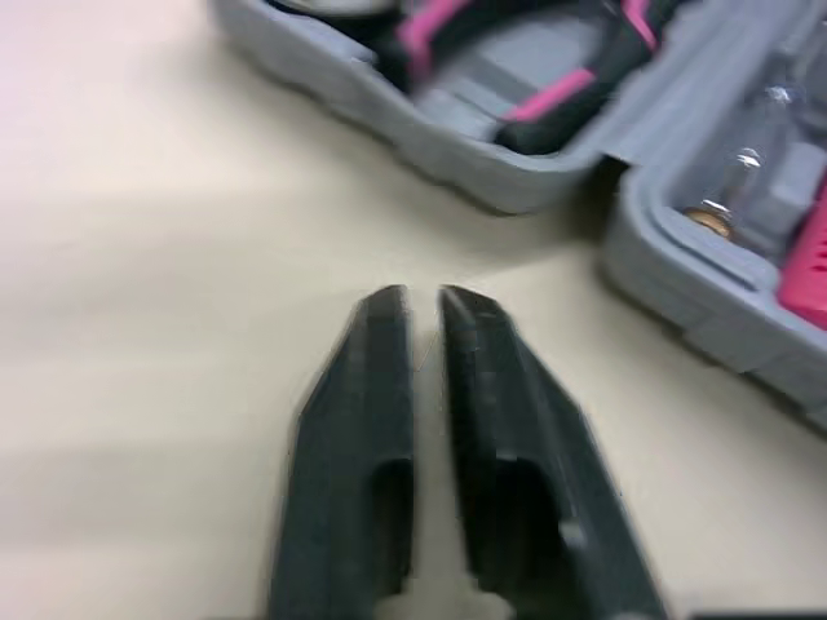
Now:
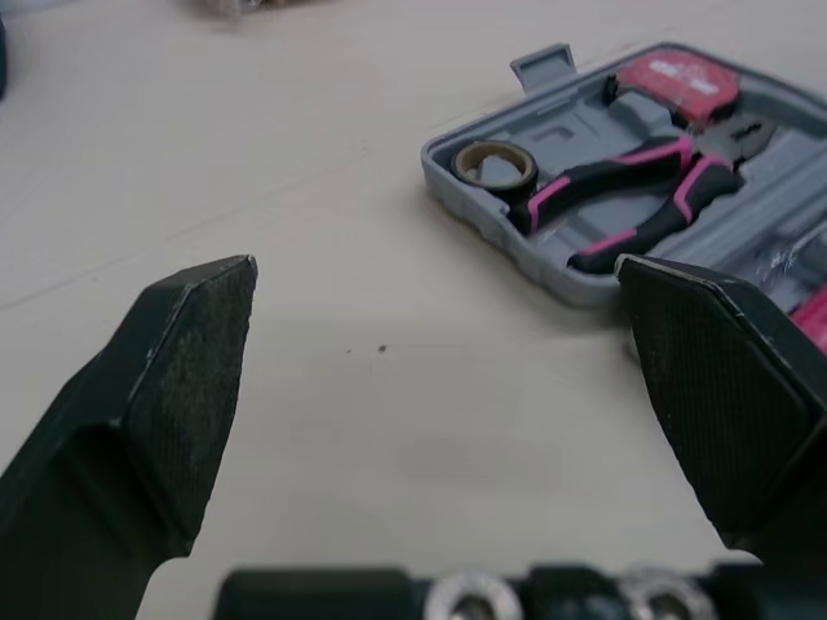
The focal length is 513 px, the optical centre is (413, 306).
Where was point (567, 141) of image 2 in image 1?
out of view
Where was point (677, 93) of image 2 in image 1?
out of view
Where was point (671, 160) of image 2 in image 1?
out of view
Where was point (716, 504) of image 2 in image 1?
on the gripper
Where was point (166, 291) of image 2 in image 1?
on the gripper
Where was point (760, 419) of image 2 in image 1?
on the gripper
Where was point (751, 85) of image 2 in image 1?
out of view
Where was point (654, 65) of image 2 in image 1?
out of view
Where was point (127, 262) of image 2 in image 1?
out of view
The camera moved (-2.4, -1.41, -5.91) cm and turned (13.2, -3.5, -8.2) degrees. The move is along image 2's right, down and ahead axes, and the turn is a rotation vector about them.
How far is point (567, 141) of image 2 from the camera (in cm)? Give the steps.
In image 1: out of view, so can't triangulate
Depth by eye ≈ 27.9 cm
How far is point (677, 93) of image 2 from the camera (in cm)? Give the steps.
In image 1: out of view, so can't triangulate
Depth by eye ≈ 27.2 cm
